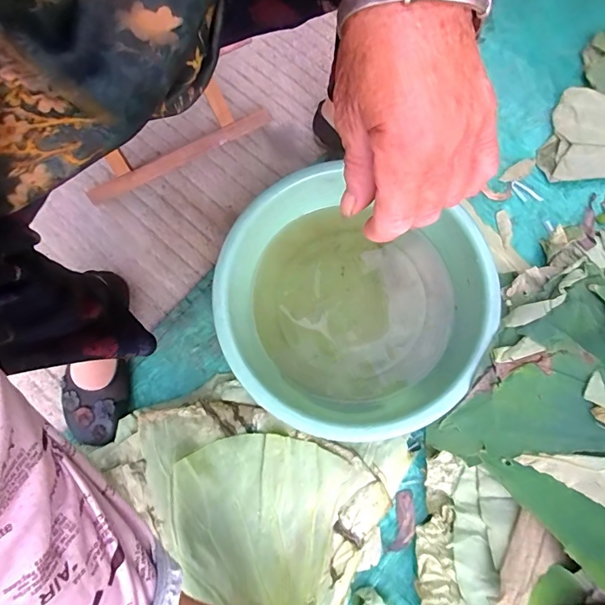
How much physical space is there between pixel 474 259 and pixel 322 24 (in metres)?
0.504

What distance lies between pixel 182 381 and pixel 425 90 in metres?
0.526

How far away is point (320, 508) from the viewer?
1.718 ft

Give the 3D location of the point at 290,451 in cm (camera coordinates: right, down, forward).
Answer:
(-1.4, 18.2, 52.3)

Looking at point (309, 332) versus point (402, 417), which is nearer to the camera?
point (402, 417)

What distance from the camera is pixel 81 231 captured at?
650mm

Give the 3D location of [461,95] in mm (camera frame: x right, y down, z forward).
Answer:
(69, -91, 174)

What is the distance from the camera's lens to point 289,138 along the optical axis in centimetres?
66.1

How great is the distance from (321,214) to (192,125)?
10.59 inches

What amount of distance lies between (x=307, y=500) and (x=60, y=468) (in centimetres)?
32.6

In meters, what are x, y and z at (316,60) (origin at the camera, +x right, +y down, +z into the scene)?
(0.023, -0.418, 0.684)

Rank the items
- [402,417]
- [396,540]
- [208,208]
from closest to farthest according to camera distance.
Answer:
[402,417] → [396,540] → [208,208]

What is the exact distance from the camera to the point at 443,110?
167 millimetres

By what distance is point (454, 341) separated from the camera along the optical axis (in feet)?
1.798

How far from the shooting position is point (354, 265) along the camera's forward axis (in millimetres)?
606

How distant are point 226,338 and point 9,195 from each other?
30.2cm

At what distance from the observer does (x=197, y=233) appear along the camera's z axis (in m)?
0.639

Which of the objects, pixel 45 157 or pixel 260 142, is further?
pixel 260 142

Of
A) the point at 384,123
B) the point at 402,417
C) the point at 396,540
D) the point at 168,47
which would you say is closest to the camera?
the point at 384,123

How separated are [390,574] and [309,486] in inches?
6.18

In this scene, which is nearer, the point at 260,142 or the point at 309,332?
the point at 309,332

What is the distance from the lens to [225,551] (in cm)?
50.4

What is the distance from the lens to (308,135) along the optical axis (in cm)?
65.5
